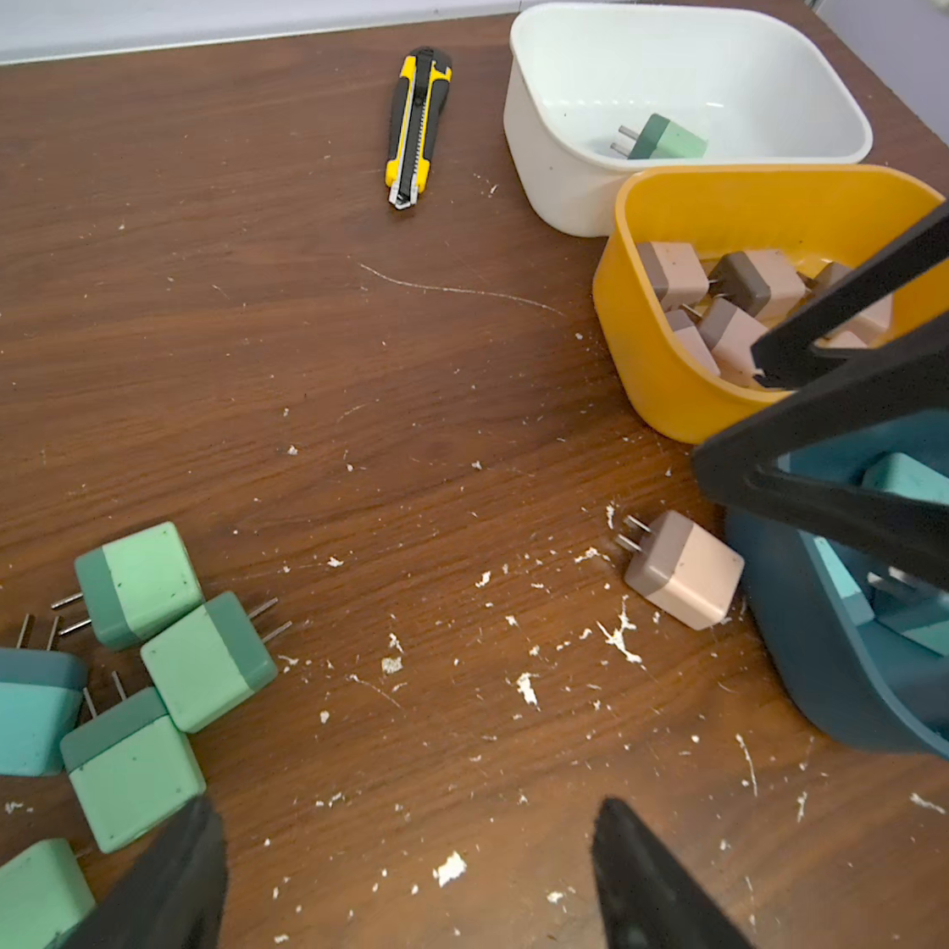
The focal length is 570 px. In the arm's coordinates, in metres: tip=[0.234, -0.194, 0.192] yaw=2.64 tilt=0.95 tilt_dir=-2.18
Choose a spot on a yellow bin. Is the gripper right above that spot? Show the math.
Yellow bin: pixel (642, 356)
Going straight down, the gripper lands at: (339, 804)
Error right in the image ~ 0.160 m
Error up in the image ~ 0.212 m
Image right, in the arm's axes = (cos(yaw), sin(yaw)) = (cos(2.64), sin(2.64)) = (-0.877, 0.481)
Image up, in the arm's axes = (-sin(yaw), cos(yaw)) = (-0.481, -0.877)
Move = error right * image right + error up * image up = 0.160 * (-0.877, 0.481) + 0.212 * (-0.481, -0.877) = (-0.242, -0.109) m
Target = tip + move = (0.234, -0.194) + (-0.242, -0.109) = (-0.008, -0.303) m
Distance to move = sqrt((-0.242)**2 + (-0.109)**2) = 0.265 m
Lined up (within 0.02 m)? 0.265 >= 0.02, so no
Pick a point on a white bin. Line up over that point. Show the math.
White bin: pixel (552, 160)
Going straight down, the gripper lands at: (339, 804)
Error right in the image ~ 0.120 m
Error up in the image ~ 0.347 m
Image right, in the arm's axes = (cos(yaw), sin(yaw)) = (cos(2.64), sin(2.64)) = (-0.877, 0.481)
Image up, in the arm's axes = (-sin(yaw), cos(yaw)) = (-0.481, -0.877)
Move = error right * image right + error up * image up = 0.120 * (-0.877, 0.481) + 0.347 * (-0.481, -0.877) = (-0.272, -0.247) m
Target = tip + move = (0.234, -0.194) + (-0.272, -0.247) = (-0.038, -0.441) m
Distance to move = sqrt((-0.272)**2 + (-0.247)**2) = 0.367 m
Lined up before moving (within 0.02 m)? 0.367 >= 0.02, so no
